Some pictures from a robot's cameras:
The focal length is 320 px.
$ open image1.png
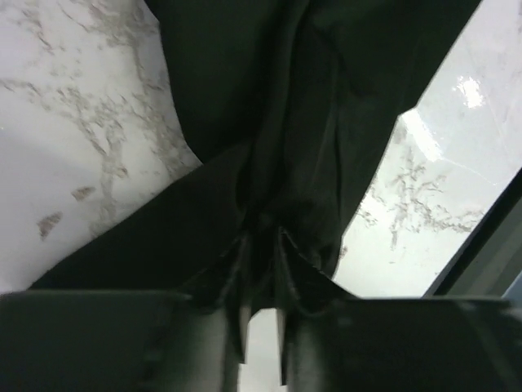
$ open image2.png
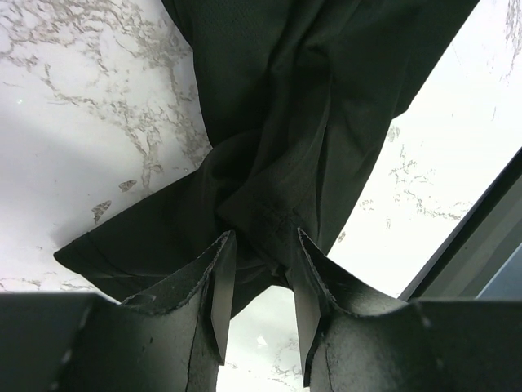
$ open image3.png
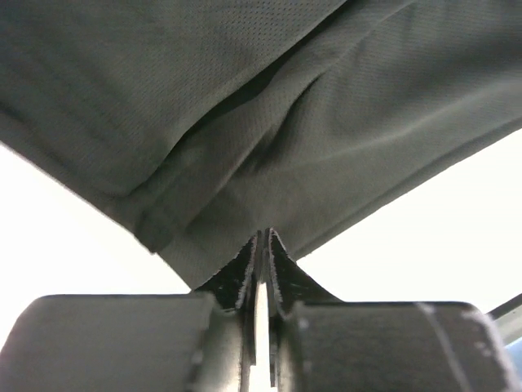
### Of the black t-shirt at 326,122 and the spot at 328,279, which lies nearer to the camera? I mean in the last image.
black t-shirt at 326,122

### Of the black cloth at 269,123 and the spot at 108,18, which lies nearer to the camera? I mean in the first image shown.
spot at 108,18

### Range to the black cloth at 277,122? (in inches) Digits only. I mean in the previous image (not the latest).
6.6

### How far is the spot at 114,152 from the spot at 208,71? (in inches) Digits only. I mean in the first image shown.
2.2

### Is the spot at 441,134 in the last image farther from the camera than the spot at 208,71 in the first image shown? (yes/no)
yes

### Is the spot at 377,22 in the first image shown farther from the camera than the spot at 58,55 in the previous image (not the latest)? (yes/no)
yes

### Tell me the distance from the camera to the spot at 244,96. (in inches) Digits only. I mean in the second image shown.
6.7

